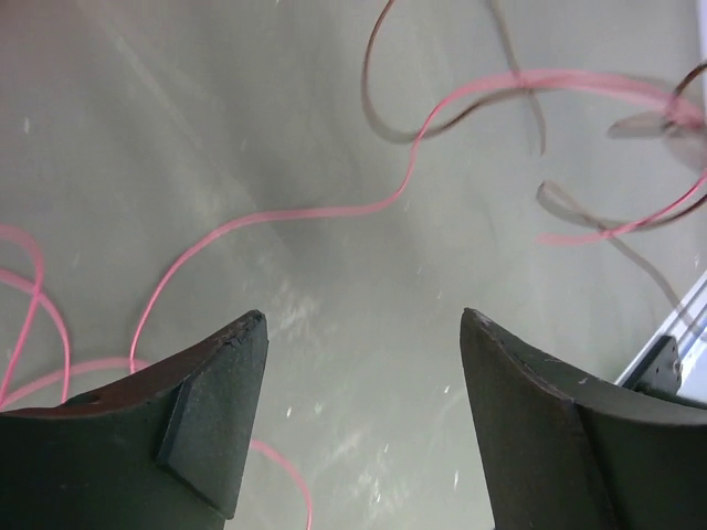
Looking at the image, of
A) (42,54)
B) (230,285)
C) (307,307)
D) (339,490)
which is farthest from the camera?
(339,490)

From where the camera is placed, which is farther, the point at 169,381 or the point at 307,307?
the point at 307,307

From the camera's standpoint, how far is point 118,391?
0.08 metres

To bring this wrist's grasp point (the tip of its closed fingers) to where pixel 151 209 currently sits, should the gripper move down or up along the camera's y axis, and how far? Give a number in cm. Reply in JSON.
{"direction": "up", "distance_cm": 4.2}

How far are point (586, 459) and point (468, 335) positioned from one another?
7.2 centimetres

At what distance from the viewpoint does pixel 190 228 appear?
183mm

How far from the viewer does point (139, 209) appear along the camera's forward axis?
17.2 cm

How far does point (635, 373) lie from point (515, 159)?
0.921 feet

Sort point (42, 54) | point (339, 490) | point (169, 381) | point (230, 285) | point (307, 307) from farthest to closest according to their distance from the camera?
point (339, 490) → point (307, 307) → point (230, 285) → point (42, 54) → point (169, 381)

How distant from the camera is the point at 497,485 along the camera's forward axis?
0.350ft

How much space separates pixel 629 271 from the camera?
408 millimetres

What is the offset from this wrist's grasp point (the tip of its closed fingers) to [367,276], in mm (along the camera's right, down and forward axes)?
(4, -13, 88)

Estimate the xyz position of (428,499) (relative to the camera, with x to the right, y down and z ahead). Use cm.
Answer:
(4.5, 15.3, 28.1)

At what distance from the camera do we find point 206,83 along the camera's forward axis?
7.13 inches

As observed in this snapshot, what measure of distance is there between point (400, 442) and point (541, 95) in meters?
0.26

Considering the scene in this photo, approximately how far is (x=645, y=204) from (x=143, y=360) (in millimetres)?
449

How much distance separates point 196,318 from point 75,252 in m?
0.05

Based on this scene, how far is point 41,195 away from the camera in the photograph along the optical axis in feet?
0.50

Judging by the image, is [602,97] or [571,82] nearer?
[571,82]

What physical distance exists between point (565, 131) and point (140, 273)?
1.020ft

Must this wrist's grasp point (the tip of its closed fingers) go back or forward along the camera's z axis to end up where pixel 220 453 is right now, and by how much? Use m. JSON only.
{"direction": "back", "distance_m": 0.047}

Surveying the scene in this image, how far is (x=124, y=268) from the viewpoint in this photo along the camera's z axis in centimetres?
17.0

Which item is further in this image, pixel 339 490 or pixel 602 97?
pixel 602 97

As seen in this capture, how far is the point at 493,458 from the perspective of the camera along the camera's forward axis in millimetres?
110

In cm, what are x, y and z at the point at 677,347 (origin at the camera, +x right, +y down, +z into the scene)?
(35.0, 9.0, 46.9)

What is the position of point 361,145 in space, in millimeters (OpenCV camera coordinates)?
(1, -64, 227)

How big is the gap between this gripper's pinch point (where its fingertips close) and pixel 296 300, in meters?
0.07
